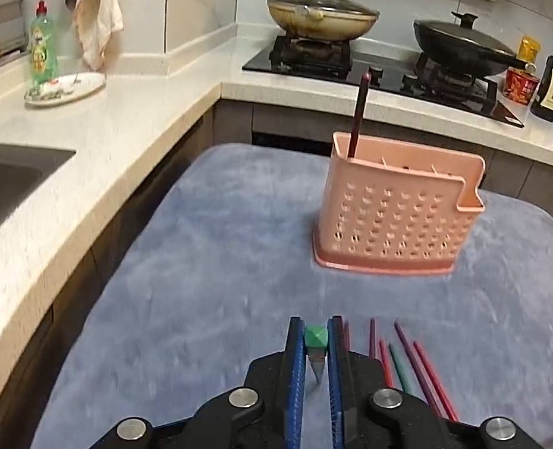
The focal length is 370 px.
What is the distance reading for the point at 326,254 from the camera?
425 mm

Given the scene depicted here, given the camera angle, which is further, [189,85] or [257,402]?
[189,85]

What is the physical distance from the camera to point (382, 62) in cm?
109.1

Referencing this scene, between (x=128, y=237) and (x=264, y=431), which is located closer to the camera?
(x=264, y=431)

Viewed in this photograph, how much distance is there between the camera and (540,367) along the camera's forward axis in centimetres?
32.0

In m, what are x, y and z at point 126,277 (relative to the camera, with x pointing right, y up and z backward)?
(-0.171, -0.059, -0.389)

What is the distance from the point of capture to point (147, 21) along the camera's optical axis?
71.6cm

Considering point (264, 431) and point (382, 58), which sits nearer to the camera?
point (264, 431)

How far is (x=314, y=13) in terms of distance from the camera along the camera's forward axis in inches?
31.44

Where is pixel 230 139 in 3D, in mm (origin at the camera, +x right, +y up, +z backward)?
(-115, 209, -880)

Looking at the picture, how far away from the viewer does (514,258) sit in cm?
47.0

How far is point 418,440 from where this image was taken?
56 millimetres

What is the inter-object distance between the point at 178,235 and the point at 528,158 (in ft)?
2.713

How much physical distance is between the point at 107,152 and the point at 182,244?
195 millimetres

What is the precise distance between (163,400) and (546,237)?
0.638m

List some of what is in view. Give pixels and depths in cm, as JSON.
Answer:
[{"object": "loose chopsticks", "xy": [410, 369], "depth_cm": 32.5}]

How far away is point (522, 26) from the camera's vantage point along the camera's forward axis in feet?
3.261

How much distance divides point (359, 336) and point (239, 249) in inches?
6.95
